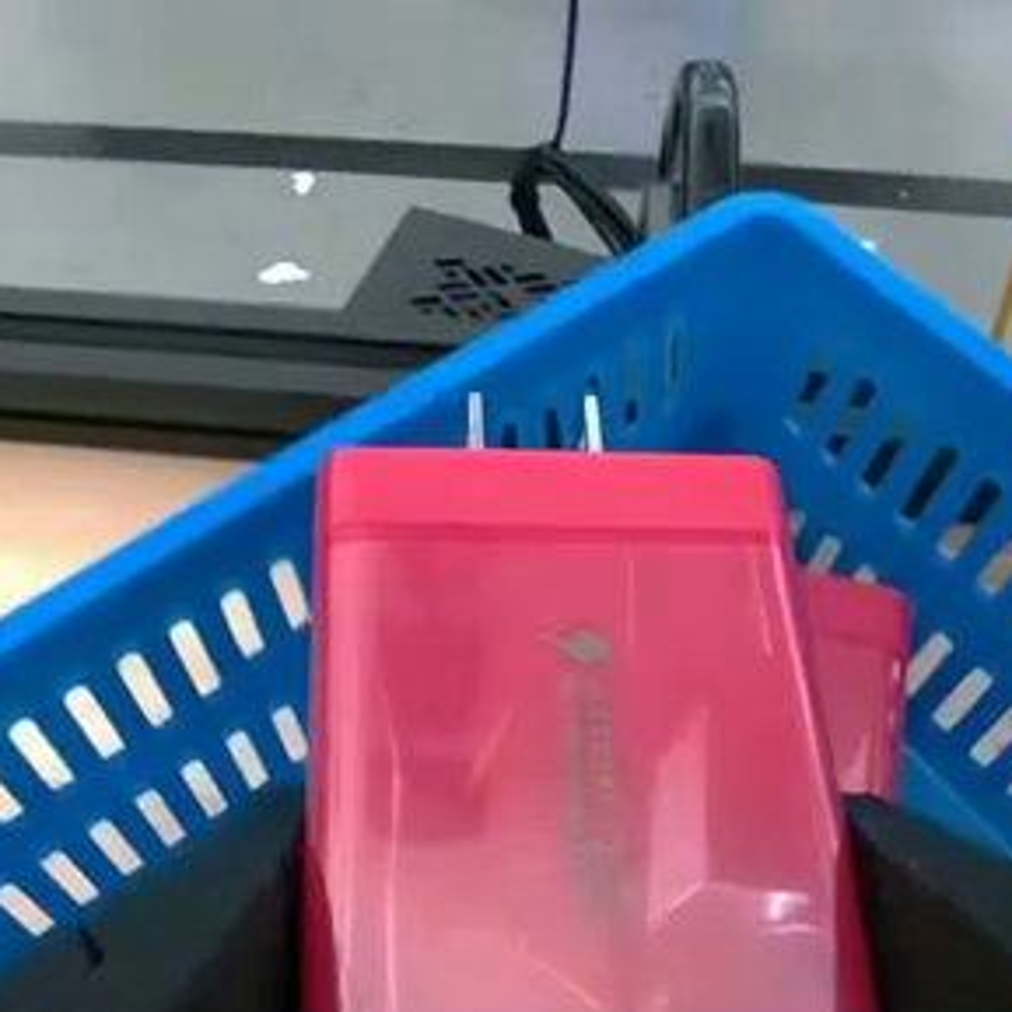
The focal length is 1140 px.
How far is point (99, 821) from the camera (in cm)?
13.8
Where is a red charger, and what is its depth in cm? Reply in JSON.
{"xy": [590, 940], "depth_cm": 8.6}
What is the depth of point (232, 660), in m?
0.137
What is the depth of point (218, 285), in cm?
132.8
